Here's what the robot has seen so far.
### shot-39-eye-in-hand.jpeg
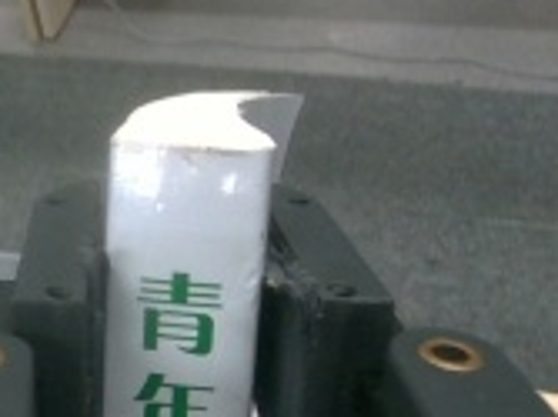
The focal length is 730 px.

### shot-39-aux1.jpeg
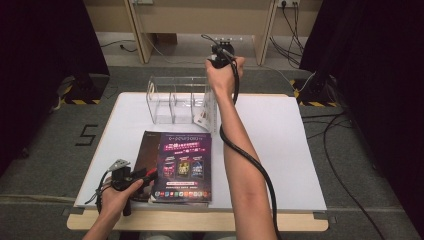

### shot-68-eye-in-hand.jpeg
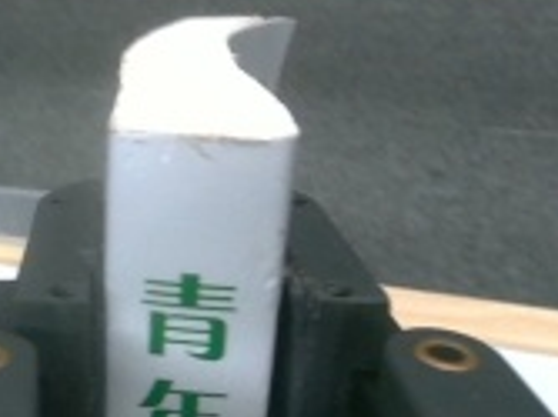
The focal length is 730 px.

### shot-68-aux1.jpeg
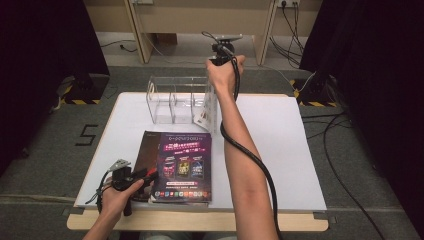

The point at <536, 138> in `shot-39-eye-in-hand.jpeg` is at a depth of 4.8 feet.
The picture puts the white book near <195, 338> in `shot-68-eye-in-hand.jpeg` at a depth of 0.3 feet.
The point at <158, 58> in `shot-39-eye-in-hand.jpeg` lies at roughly 5.3 feet from the camera.
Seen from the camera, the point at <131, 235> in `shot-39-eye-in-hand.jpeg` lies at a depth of 0.3 feet.
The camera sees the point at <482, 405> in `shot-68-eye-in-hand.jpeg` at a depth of 0.2 feet.
